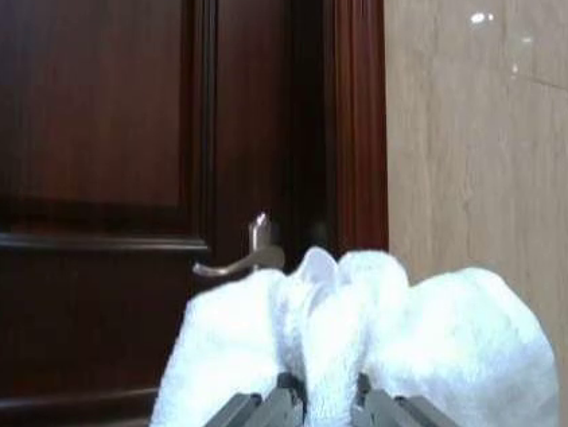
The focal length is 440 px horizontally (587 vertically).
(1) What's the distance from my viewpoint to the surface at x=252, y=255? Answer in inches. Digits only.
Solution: 23.1
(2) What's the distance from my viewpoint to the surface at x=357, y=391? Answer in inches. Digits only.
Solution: 8.1
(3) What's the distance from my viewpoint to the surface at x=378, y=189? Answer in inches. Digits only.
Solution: 21.5
